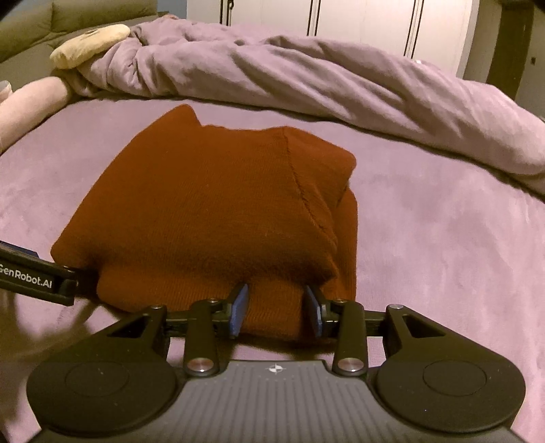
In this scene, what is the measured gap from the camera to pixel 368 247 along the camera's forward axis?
0.214 metres

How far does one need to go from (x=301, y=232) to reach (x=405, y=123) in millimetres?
357

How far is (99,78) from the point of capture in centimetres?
48.6

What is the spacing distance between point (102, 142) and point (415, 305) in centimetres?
48.6

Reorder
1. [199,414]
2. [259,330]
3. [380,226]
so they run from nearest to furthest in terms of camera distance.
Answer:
[199,414]
[259,330]
[380,226]

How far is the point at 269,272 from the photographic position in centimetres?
14.5

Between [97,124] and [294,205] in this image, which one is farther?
[97,124]

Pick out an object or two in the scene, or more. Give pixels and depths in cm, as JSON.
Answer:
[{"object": "bed", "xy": [442, 256], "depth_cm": 21.2}, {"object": "rust-brown garment", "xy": [211, 211], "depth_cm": 15.6}]

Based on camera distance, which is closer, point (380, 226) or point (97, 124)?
point (380, 226)

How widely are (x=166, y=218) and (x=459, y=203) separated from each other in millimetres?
342

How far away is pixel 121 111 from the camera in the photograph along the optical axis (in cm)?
44.6

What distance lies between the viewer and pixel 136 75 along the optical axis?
46.9cm

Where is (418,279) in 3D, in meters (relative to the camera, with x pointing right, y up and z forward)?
(0.121, -0.041, 0.191)

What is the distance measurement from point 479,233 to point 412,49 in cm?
203.4

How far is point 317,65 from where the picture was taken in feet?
1.284

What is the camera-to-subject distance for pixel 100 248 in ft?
0.465

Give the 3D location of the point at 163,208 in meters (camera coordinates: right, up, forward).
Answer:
(-0.075, 0.016, 0.158)

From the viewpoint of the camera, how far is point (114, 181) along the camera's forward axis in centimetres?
17.2
